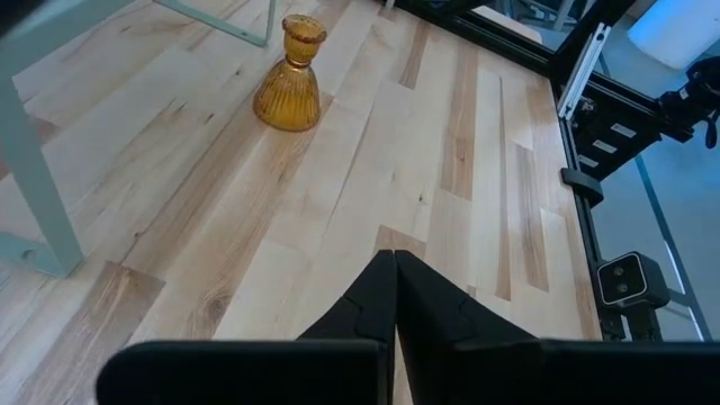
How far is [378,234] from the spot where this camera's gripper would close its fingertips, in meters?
0.216

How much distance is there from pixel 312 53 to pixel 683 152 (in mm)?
3551

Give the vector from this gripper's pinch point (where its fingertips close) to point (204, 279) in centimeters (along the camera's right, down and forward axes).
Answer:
(-12.1, 3.2, 14.5)

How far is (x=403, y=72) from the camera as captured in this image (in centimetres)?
49.8

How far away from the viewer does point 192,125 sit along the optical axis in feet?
1.083

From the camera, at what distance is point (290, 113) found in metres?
0.354

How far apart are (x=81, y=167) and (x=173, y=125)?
0.260 ft

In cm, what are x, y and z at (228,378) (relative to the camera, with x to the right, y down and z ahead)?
(-1.3, 1.7, 3.5)

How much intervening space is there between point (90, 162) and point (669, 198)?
299.2cm

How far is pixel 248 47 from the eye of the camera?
42.0 centimetres

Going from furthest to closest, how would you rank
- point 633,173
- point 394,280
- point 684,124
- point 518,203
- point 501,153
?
point 633,173, point 684,124, point 501,153, point 518,203, point 394,280

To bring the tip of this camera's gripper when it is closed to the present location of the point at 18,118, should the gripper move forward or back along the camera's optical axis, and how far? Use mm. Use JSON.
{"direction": "forward", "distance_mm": 40}

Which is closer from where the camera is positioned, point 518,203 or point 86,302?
point 86,302

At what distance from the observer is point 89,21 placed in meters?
0.159

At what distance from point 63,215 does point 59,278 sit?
0.157 feet

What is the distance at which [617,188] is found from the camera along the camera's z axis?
7.200 ft

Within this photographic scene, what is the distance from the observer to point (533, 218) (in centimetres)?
40.9

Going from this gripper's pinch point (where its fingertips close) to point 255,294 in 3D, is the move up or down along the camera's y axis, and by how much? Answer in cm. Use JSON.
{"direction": "down", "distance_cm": 4.4}

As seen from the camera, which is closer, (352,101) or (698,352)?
(698,352)

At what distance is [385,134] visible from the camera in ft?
1.344

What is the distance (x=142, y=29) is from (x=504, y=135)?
1.468ft

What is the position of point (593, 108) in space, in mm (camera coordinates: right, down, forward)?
(418, -177, 655)

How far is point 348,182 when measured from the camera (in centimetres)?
35.0

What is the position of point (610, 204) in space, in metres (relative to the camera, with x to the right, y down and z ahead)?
(1.419, -0.012, 2.072)

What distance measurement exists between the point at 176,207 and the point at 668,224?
270.5 centimetres

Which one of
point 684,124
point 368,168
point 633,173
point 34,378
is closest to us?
point 34,378

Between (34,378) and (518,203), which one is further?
(518,203)
